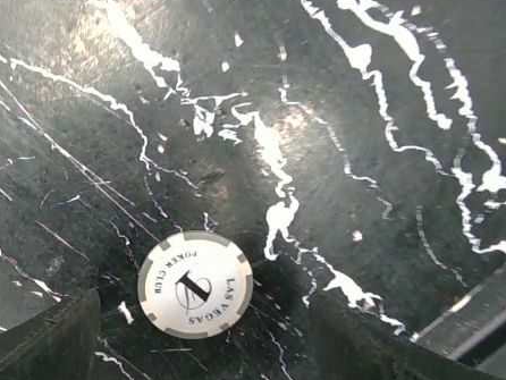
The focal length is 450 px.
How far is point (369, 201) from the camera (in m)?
0.156
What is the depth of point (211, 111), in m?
0.139
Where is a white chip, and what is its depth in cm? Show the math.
Position in the image: (195, 279)
Endpoints: (138, 285), (252, 285)
Size in pixels = 252 - 138 = 114 px
Actual size: about 4.0 cm
Distance = focal length * actual size / size in pixels = 450 * 4.0 / 114 = 15.8 cm
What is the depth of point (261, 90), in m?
0.139
